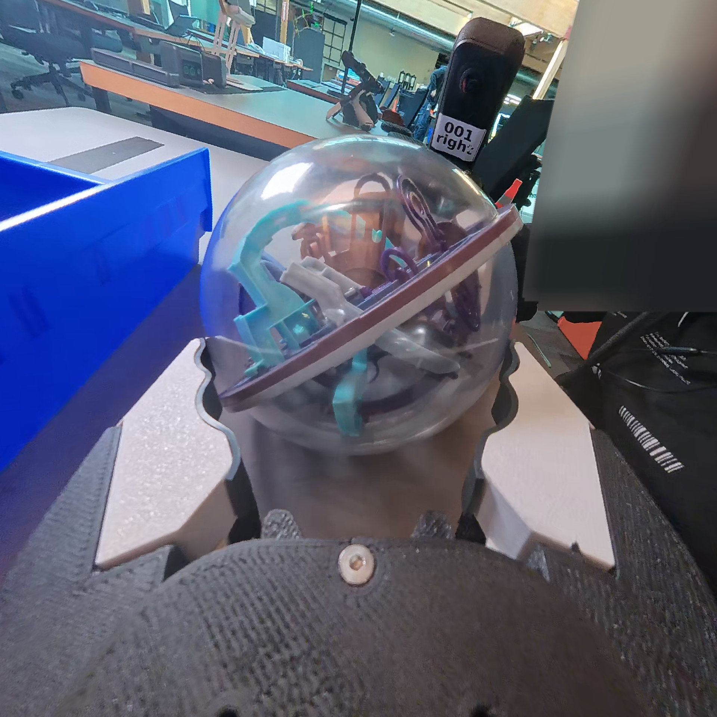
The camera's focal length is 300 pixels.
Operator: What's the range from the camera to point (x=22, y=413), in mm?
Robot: The depth is 137 mm.
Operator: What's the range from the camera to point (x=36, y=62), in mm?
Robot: The depth is 3382 mm.
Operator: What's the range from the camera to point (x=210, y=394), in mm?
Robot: The depth is 98 mm.
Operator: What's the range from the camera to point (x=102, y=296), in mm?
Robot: The depth is 168 mm.
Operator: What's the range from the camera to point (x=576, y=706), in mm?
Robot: The depth is 37 mm.
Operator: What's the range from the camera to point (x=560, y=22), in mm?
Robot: The depth is 4764 mm.
